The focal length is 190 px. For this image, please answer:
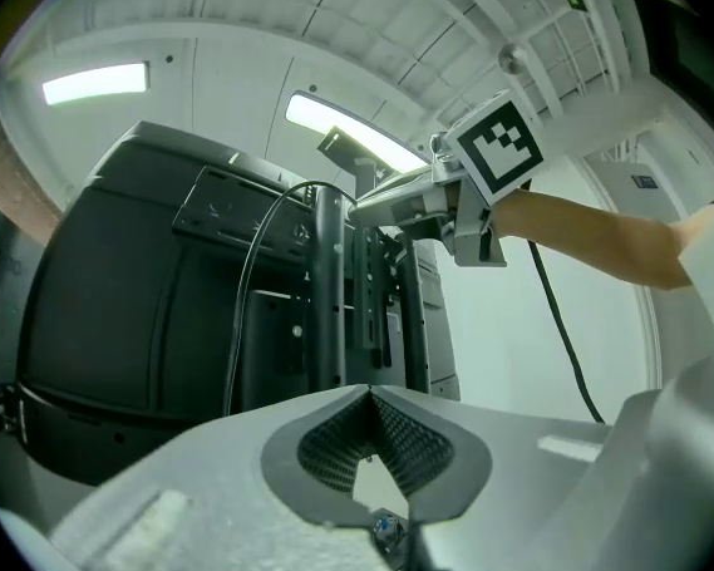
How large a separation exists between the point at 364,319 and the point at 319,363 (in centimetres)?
12.9

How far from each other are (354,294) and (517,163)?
290 millimetres

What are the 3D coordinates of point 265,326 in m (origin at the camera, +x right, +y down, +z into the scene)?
(-0.143, 0.063, 0.274)

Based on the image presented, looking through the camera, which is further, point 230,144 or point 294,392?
point 230,144

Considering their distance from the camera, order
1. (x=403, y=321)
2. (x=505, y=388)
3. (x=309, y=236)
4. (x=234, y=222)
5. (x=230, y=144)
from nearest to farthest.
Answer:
1. (x=234, y=222)
2. (x=309, y=236)
3. (x=403, y=321)
4. (x=505, y=388)
5. (x=230, y=144)

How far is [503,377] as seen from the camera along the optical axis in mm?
1012

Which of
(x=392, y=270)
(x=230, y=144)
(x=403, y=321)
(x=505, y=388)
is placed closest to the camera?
(x=403, y=321)

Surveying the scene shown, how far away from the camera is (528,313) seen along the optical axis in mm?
967

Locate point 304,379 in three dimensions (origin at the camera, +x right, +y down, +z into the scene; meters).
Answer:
(-0.085, 0.150, 0.277)

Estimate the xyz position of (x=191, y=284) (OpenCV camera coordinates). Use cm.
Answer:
(-24.8, -0.5, 23.3)

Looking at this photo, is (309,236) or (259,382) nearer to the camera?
(259,382)

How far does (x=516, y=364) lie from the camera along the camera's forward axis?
0.963 m

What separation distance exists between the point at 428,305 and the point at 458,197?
41.2 centimetres

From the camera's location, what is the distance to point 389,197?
0.565 ft

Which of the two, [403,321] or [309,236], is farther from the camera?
[403,321]

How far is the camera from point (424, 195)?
0.511 feet

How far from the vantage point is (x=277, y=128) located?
1237 millimetres

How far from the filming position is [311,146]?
1.434 m

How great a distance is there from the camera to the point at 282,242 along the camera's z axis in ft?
0.916

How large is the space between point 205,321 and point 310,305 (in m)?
0.162

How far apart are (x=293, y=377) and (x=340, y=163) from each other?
63.9 centimetres

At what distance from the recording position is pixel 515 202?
0.433ft

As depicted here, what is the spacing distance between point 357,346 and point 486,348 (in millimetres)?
1344
